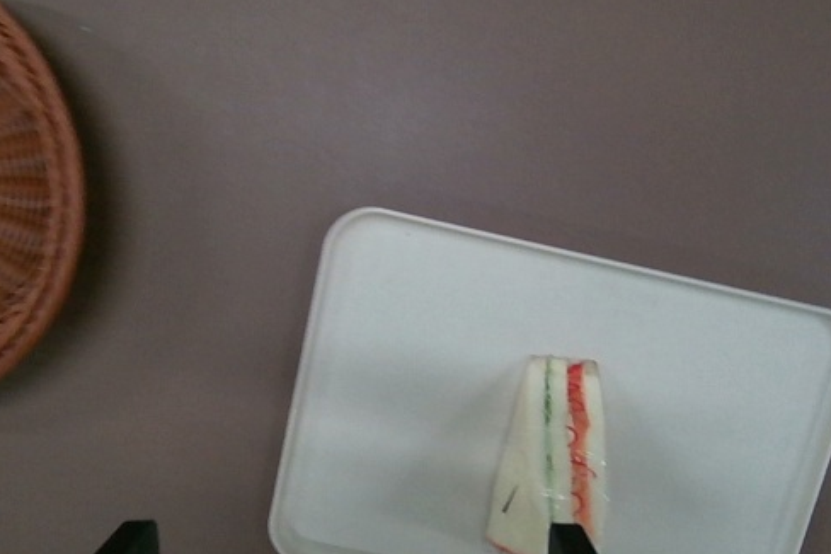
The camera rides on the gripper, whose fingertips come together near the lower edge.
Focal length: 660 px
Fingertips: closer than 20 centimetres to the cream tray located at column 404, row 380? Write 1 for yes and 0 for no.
0
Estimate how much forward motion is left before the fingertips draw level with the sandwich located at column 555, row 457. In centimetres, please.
26.8 centimetres
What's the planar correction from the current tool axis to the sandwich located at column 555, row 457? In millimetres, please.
right: 113 millimetres / down: 86 millimetres
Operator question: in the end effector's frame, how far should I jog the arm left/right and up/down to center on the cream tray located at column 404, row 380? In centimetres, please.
right: 1.1 centimetres / down: 4.1 centimetres
